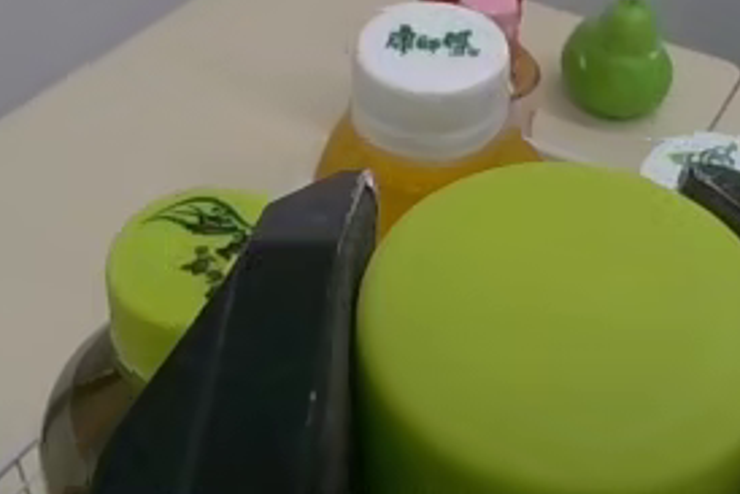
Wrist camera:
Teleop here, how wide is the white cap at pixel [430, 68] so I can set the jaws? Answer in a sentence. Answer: From the image, the width of the white cap at pixel [430, 68] is estimated at 2.9 centimeters.
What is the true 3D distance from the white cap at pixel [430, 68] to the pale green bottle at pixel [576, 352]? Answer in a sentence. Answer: The 3D distance between the white cap at pixel [430, 68] and the pale green bottle at pixel [576, 352] comes to 12.9 centimeters.
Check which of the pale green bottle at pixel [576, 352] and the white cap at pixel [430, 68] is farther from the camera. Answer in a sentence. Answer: When the pale green bottle at pixel [576, 352] and the white cap at pixel [430, 68] are compared by camera distance, the farther is the white cap.
